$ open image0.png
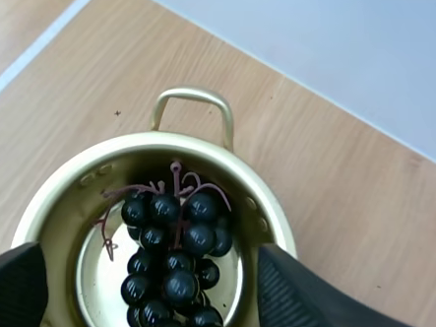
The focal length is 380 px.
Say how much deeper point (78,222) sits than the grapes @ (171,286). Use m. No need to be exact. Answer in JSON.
{"estimate_m": 0.05}
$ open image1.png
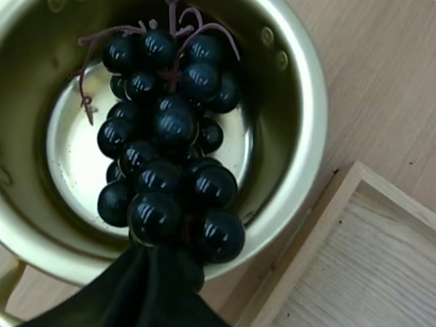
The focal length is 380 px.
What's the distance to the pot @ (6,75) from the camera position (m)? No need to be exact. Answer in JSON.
{"estimate_m": 0.18}
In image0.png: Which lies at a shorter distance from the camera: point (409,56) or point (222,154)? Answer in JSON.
{"estimate": "point (222,154)"}
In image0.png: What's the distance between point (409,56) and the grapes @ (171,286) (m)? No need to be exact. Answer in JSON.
{"estimate_m": 0.31}
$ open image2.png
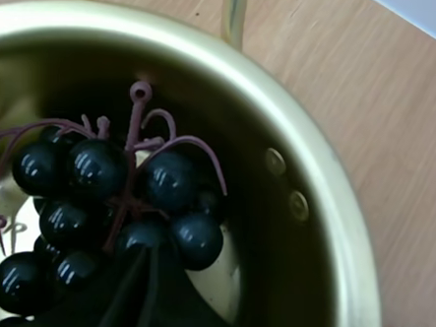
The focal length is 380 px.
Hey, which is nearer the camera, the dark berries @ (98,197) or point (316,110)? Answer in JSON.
{"estimate": "dark berries @ (98,197)"}
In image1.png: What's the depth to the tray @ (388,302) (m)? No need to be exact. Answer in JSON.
{"estimate_m": 0.22}
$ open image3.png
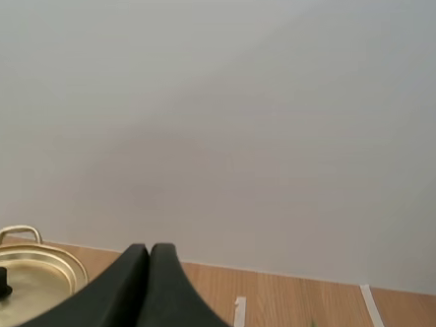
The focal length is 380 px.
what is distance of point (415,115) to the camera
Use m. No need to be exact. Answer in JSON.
{"estimate_m": 0.46}
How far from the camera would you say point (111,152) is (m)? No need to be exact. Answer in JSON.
{"estimate_m": 0.52}
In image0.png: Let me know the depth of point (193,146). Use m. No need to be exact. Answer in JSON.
{"estimate_m": 0.25}
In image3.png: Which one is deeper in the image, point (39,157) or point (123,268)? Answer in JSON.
{"estimate": "point (39,157)"}
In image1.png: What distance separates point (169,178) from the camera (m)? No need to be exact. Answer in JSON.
{"estimate_m": 0.15}
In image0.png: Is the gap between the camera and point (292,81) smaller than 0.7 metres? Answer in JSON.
{"estimate": true}
